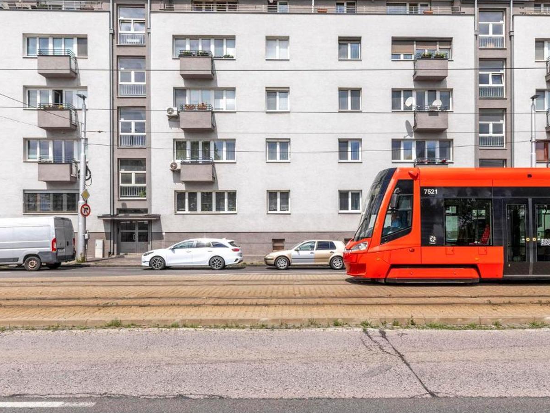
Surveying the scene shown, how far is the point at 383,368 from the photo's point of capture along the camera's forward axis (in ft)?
19.1

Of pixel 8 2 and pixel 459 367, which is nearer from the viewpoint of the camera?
pixel 459 367

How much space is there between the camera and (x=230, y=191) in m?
29.9

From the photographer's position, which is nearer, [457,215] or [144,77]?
[457,215]

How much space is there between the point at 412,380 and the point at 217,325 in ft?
10.7

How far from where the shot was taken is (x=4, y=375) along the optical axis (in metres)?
5.71

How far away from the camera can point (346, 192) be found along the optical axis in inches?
1174

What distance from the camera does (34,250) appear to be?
21559mm

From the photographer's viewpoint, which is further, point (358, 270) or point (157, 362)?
point (358, 270)

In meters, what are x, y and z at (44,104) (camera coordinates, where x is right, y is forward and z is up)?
(-12.99, 29.59, 5.80)

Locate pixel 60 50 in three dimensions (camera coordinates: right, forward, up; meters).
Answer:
(-12.25, 29.73, 8.96)

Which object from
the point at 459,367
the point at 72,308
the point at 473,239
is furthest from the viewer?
the point at 473,239

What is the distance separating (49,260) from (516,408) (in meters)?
20.4

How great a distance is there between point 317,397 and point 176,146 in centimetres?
2627

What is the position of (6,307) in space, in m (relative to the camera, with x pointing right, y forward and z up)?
(-4.65, 9.35, -1.73)

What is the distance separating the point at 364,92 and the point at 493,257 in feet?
62.8

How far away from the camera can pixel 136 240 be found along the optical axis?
99.6 feet

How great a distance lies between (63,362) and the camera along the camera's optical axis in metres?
6.13

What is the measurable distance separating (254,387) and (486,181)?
896 centimetres

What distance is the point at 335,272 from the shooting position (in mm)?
17798

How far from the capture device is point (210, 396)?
5057 mm

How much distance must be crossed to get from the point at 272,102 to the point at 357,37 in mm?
6306

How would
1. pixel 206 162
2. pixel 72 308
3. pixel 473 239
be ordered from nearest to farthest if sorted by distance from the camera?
pixel 72 308 < pixel 473 239 < pixel 206 162
